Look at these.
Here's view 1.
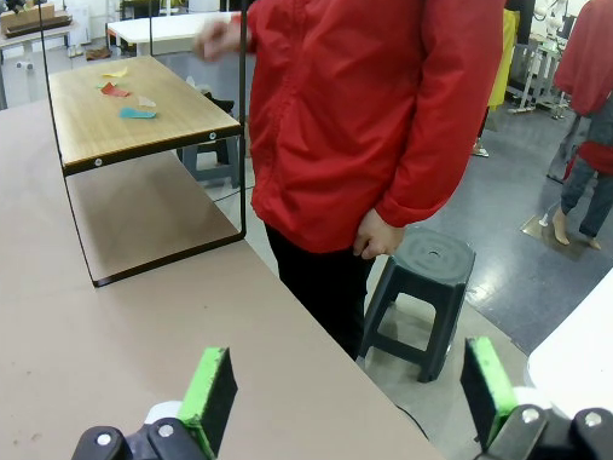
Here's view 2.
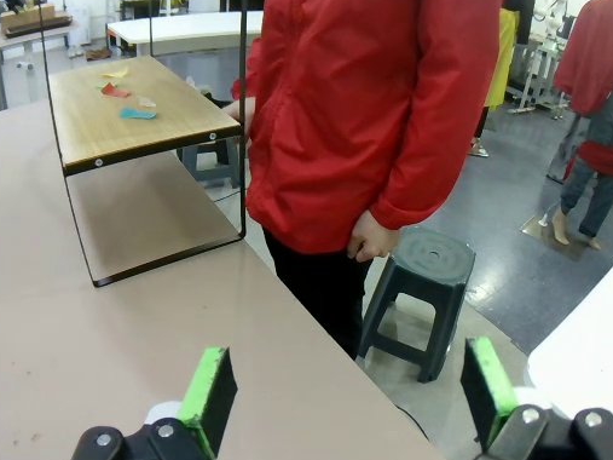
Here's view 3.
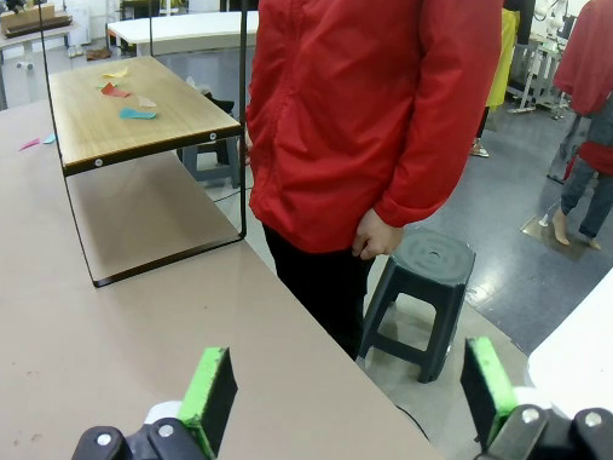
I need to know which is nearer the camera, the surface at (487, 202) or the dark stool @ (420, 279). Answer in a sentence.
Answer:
The dark stool @ (420, 279) is the nearer one.
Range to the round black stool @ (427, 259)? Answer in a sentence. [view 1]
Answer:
The round black stool @ (427, 259) sits about 50.8 in away.
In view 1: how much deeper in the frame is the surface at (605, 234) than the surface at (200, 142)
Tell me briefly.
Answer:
70.6 in, approximately.
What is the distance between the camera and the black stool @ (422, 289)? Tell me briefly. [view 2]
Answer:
Estimated at 49.1 in.
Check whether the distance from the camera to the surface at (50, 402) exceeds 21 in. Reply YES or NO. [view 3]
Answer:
NO
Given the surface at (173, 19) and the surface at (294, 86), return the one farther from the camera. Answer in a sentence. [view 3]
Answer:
The surface at (173, 19), it's more distant.
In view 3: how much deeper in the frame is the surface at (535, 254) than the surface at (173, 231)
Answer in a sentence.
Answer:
The surface at (535, 254) is farther by 57.1 in.
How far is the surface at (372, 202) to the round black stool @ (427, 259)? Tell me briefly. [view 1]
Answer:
About 28.1 in.
